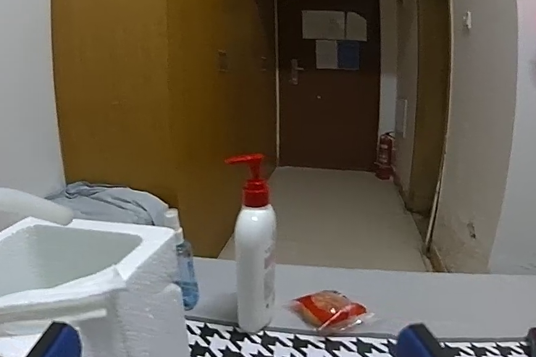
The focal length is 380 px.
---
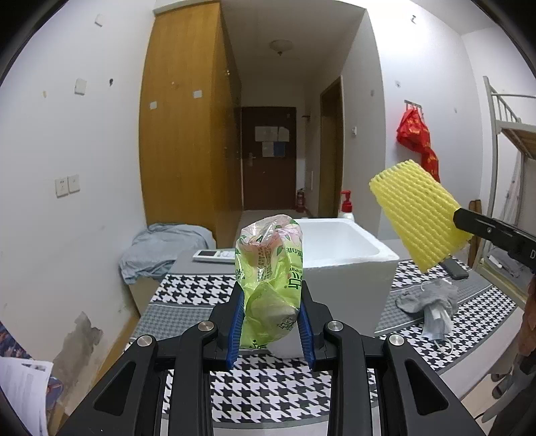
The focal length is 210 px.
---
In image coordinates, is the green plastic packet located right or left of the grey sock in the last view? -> Left.
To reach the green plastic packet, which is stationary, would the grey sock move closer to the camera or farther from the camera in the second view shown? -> Closer.
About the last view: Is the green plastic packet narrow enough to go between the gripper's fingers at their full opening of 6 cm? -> Yes.
